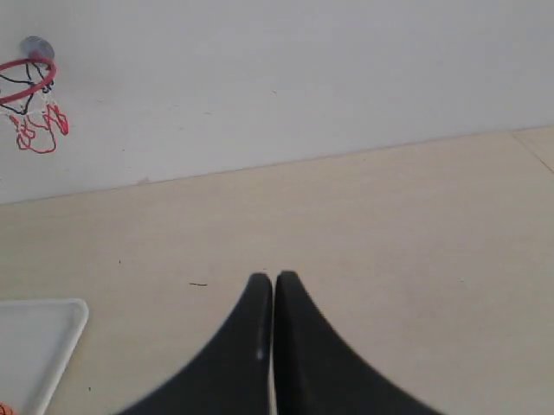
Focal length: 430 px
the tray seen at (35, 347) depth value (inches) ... 18.5
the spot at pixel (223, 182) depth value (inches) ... 26.9
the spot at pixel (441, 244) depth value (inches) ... 19.9
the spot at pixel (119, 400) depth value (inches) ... 16.0
